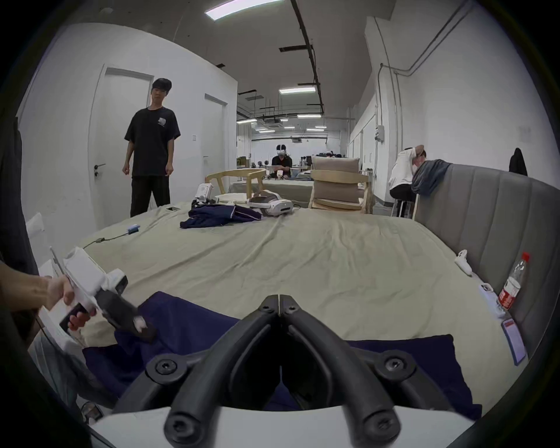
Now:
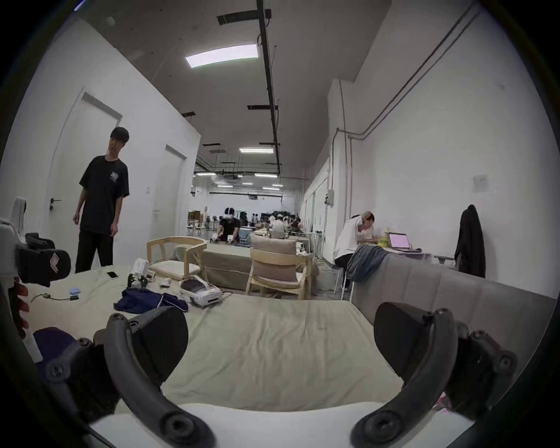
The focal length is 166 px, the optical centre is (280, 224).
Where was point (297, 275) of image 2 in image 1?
[359, 198]
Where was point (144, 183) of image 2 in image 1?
[190, 132]
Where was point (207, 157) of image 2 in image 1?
[245, 104]
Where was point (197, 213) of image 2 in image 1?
[243, 158]
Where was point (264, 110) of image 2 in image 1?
[299, 50]
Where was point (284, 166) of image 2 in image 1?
[327, 106]
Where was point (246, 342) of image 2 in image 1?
[328, 238]
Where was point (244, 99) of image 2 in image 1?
[276, 42]
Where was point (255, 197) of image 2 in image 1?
[299, 140]
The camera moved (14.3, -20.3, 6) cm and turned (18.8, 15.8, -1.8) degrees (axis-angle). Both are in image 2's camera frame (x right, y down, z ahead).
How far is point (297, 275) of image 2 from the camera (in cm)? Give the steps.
Same point in image 1: (359, 198)
Lens distortion: too large to triangulate
Estimated depth ≈ 143.4 cm
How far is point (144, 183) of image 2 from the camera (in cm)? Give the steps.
Same point in image 1: (190, 132)
Lens distortion: too large to triangulate
Estimated depth ≈ 210.8 cm
